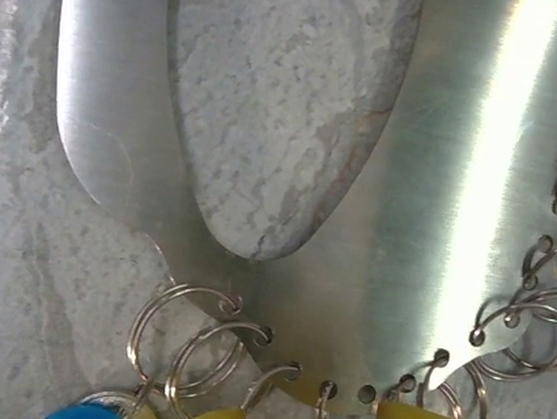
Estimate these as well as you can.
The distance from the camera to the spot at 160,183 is 11 cm.
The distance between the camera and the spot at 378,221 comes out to 11 cm.
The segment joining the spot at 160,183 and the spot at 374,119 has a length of 5 cm.
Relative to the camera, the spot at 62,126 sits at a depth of 10 cm.
